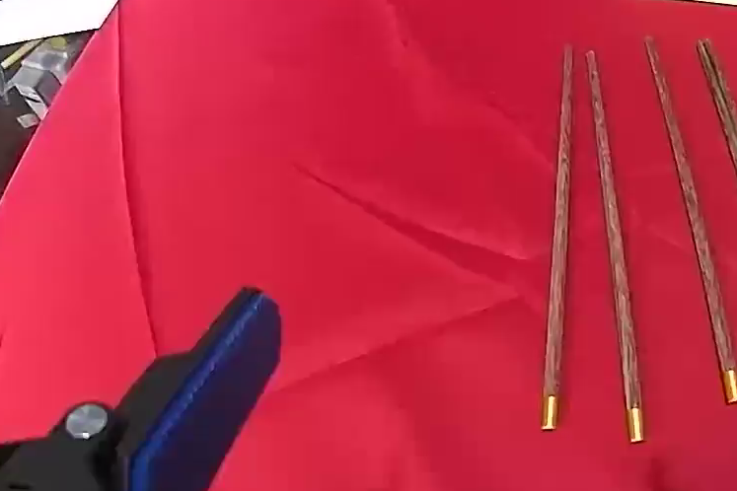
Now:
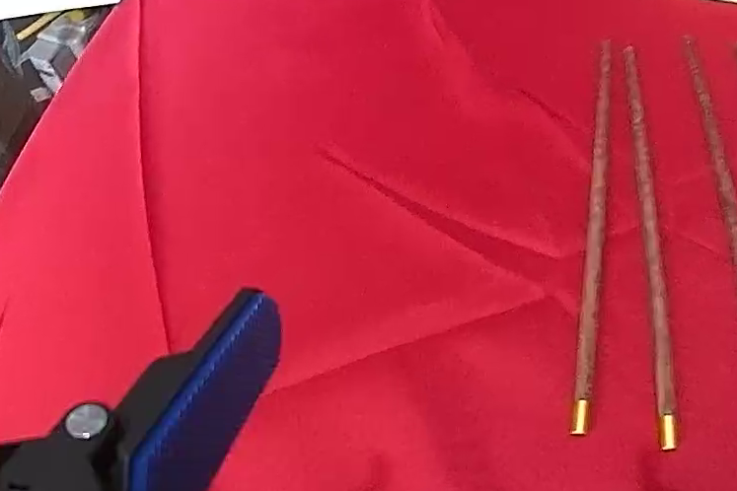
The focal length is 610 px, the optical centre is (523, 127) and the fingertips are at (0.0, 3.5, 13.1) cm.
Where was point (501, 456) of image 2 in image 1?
[482, 453]
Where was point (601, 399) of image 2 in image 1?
[570, 394]
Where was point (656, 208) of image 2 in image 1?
[619, 207]
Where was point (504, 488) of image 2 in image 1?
[487, 484]
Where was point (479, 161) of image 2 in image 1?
[447, 168]
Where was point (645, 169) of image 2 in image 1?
[608, 169]
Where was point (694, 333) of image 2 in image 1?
[659, 327]
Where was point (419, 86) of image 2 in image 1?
[388, 98]
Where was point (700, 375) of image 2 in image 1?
[665, 367]
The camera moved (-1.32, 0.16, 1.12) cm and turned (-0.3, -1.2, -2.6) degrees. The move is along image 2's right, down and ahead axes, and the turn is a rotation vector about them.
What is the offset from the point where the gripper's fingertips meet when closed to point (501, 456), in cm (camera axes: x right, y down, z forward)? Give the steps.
Match in image 1: (482, 453)
Lens distortion: too large to triangulate
Depth by eye: about 23.1 cm
Right of the camera: about -0.9 cm
Down from the camera: about 13.9 cm
Offset = (right, down, depth) - fingertips = (-0.9, 13.9, 23.1) - (0.0, 3.5, 13.1) = (-0.9, 10.4, 10.0) cm
If I closed now, would that point be between the fingertips? no
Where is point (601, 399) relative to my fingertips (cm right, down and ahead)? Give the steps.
Match in image 1: (570, 394)
Lens distortion: too large to triangulate
Depth by eye: about 24.6 cm
Right of the camera: about 3.4 cm
Down from the camera: about 11.9 cm
Offset = (right, down, depth) - fingertips = (3.4, 11.9, 24.6) - (0.0, 3.5, 13.1) = (3.4, 8.4, 11.5) cm
If I closed now, would that point be between the fingertips? no
